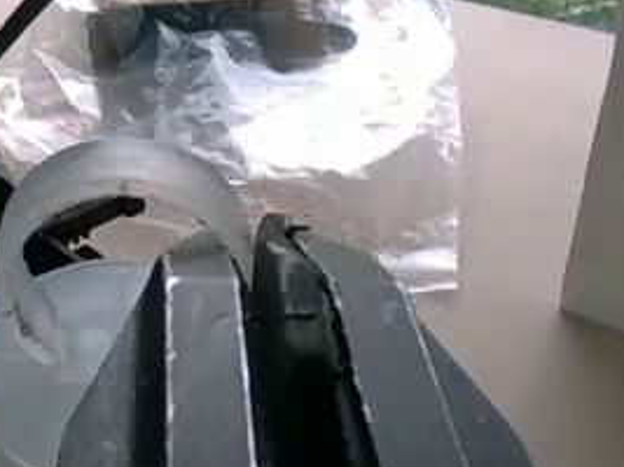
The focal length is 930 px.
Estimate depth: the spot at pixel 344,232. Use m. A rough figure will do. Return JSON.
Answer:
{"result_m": 0.43}
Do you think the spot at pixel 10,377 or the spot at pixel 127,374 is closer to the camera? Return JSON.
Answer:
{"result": "spot at pixel 127,374"}
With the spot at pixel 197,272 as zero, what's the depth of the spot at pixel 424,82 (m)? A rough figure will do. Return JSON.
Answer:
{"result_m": 0.40}
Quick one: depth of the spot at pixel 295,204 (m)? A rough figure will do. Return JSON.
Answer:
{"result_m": 0.44}
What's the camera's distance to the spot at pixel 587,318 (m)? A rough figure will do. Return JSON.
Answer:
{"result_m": 0.39}
